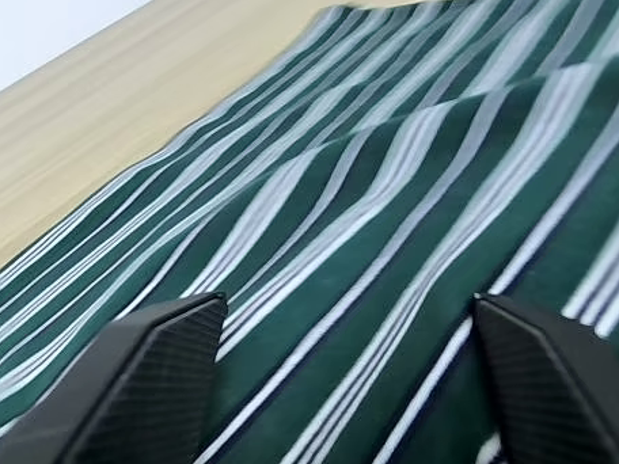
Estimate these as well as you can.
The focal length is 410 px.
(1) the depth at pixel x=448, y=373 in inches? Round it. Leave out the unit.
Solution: 3
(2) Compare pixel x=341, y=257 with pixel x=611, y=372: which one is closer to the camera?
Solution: pixel x=611, y=372
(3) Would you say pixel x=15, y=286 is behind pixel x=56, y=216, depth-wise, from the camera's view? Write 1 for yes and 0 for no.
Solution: 0
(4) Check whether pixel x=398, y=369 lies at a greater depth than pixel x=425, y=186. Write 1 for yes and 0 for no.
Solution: 0
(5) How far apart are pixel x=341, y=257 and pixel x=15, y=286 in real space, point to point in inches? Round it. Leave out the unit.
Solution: 6
